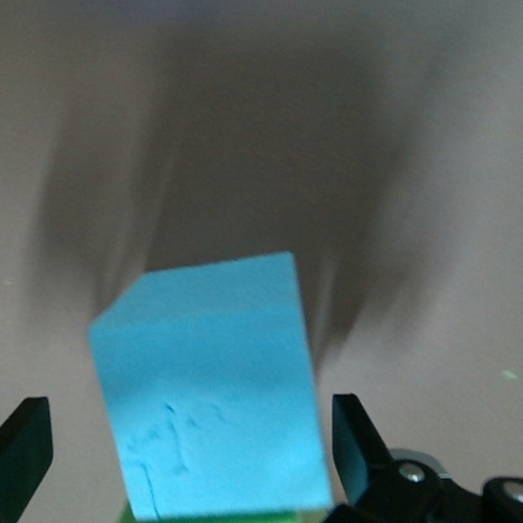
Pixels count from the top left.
[request] How far are the pincers' tips from the light blue block at column 200, row 350 in inches? Round it. Return JSON.
[reply] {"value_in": 2}
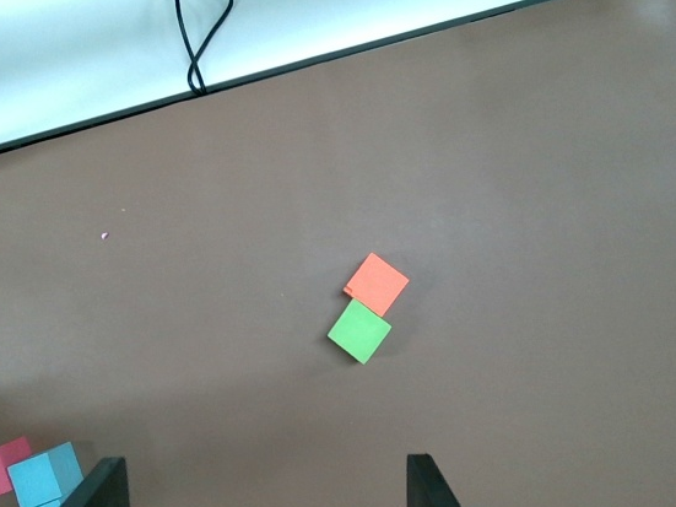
[request] How far are the pincers' tips from the orange block at column 377, row 284 in inches? Round it. Return JSON.
[reply] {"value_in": 18}
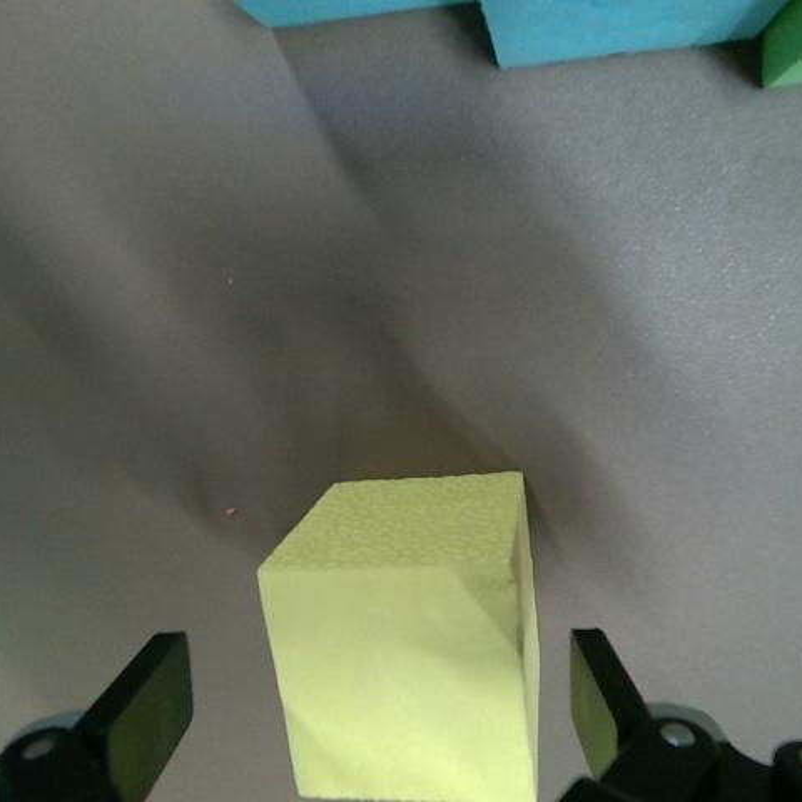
[request] How far are the pincers' tips from the light blue block at column 533, row 32 in inches? Round it. Return JSON.
[reply] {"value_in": 6}
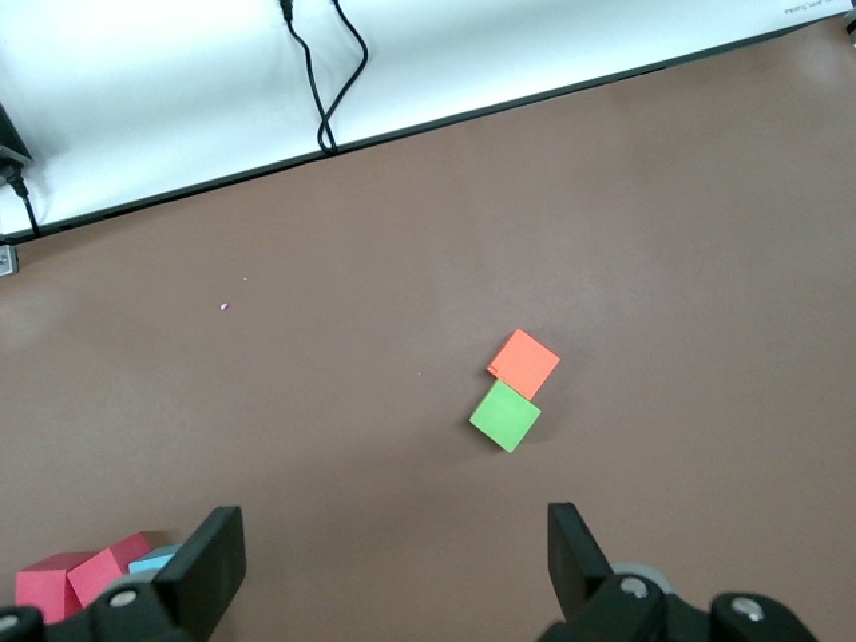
[request] How far are the pincers' tips from the orange block at column 524, row 364 in inches? Round it. Return JSON.
[reply] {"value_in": 17}
